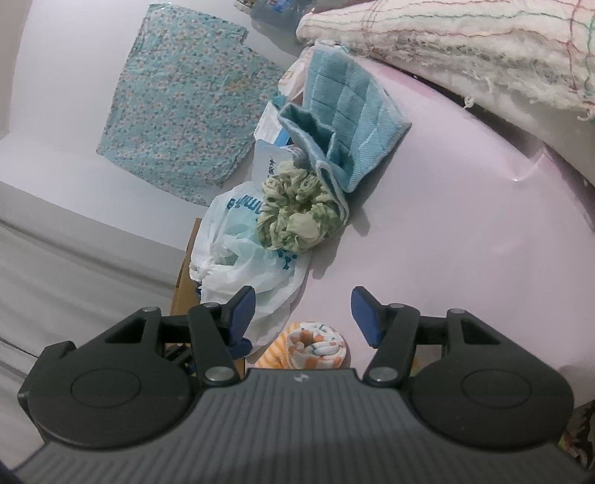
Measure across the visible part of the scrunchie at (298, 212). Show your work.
True size ≈ 7.5 cm
Opposite edges: (262, 187), (325, 239)
Size in pixels = √((325 - 262)² + (239 - 187)²) = 82 px
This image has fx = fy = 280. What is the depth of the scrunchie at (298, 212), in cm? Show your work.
Depth = focal length · true size / size in pixels = 280 · 7.5 / 82 = 25.6 cm
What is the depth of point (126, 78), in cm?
144.9
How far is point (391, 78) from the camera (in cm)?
21.8
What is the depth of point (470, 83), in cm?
13.1
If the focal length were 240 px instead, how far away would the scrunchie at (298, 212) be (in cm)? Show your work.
Depth = focal length · true size / size in pixels = 240 · 7.5 / 82 = 22.0 cm
